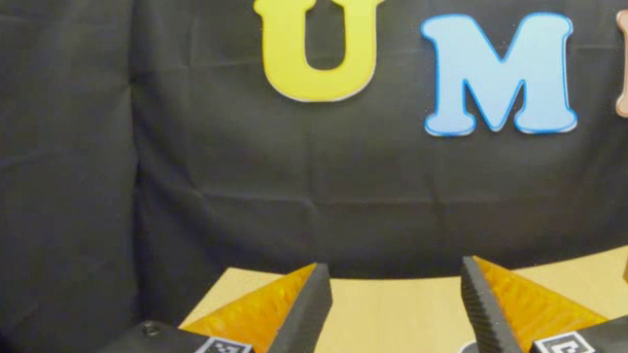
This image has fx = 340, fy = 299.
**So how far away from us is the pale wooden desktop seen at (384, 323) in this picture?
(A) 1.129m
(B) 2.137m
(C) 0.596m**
C

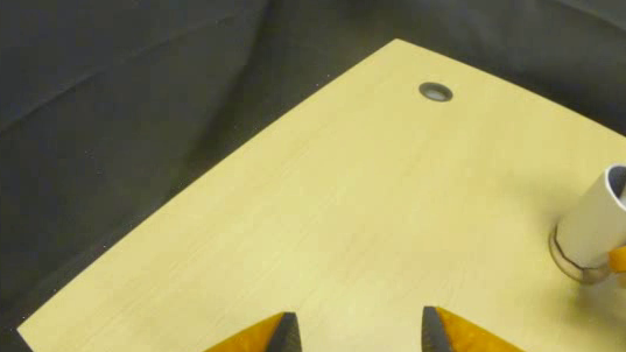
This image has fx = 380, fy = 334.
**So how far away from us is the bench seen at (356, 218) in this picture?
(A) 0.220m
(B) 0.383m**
B

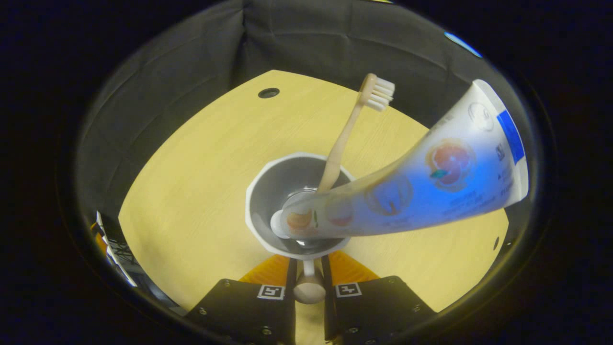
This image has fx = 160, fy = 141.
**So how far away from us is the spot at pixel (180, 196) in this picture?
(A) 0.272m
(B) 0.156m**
A

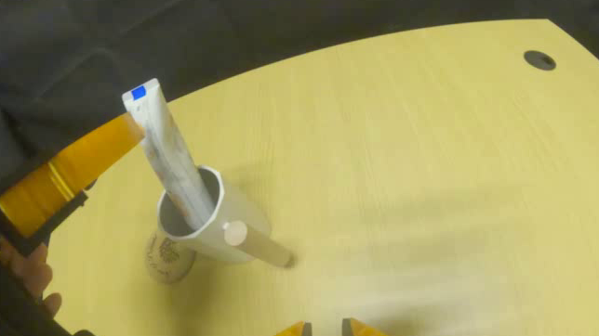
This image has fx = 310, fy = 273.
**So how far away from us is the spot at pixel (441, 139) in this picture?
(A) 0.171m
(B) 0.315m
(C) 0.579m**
B

